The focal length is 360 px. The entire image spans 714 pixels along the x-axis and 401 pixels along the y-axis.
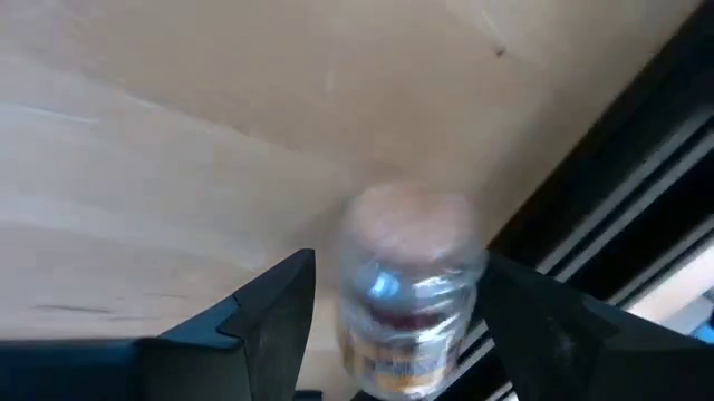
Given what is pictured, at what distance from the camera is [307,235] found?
4.53 inches

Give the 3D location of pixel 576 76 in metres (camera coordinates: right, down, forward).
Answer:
(0.059, -0.035, 0.100)

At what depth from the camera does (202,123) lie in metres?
0.09

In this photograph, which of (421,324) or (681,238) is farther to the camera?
(681,238)

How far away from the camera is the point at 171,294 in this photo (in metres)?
0.12

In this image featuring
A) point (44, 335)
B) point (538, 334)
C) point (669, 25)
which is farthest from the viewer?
point (44, 335)

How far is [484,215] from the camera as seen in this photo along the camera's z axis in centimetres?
12.7

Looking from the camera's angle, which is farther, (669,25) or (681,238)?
(681,238)

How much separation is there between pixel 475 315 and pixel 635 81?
0.09 m

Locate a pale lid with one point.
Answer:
[411, 225]

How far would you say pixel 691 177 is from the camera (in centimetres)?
11.1

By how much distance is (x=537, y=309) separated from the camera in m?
0.07

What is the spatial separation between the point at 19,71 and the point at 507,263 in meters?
0.12

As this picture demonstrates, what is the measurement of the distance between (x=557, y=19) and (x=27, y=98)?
0.12 meters

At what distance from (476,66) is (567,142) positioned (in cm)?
4.5

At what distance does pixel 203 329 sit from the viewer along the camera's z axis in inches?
2.42

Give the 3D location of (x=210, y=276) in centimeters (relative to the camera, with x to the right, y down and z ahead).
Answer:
(-5.0, 2.4, 11.7)

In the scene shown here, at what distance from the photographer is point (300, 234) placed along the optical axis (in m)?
0.11
